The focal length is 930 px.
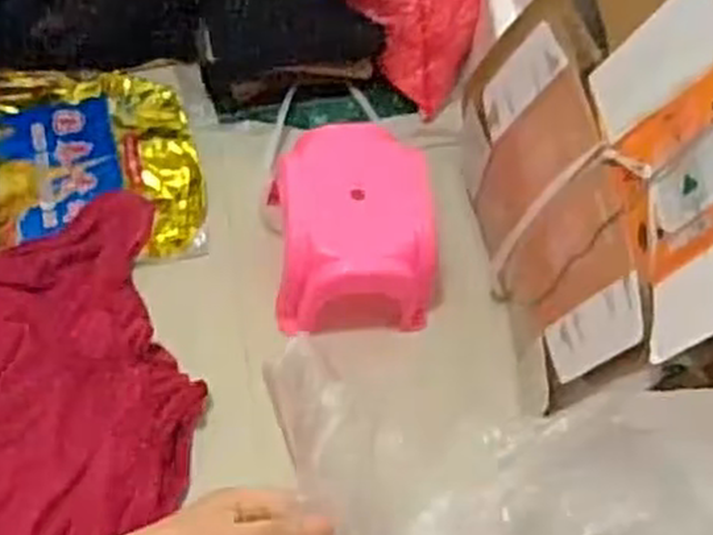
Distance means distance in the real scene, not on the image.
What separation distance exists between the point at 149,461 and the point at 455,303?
0.59m

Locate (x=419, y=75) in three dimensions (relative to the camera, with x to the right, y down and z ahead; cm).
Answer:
(10.4, -33.0, 164.6)

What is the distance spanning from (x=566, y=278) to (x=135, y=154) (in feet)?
2.44

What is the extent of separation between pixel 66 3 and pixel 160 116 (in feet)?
0.81

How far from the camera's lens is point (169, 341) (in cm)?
167.1

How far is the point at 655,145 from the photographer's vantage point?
114.0cm

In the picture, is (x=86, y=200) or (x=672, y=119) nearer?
(x=672, y=119)

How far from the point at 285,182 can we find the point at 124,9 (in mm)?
451

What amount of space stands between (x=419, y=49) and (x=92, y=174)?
0.60 metres

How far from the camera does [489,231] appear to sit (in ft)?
4.93

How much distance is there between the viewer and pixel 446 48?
1638 millimetres

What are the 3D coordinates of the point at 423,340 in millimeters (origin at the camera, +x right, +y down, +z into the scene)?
(113, 129, 1644)

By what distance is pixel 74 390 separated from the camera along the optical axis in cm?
134.2

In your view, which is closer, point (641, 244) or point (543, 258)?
point (641, 244)

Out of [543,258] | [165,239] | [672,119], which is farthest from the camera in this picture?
[165,239]

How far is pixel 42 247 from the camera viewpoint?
1.49 meters

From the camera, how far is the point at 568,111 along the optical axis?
126.7 cm

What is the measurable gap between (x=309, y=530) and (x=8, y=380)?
1021 mm

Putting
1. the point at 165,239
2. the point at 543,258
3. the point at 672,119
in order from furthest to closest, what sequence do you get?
the point at 165,239
the point at 543,258
the point at 672,119

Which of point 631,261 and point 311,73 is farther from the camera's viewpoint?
point 311,73

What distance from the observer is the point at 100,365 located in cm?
135.7

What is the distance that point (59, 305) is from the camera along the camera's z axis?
56.02 inches

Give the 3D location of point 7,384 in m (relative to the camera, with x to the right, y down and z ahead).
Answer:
(-0.525, 0.175, 1.337)
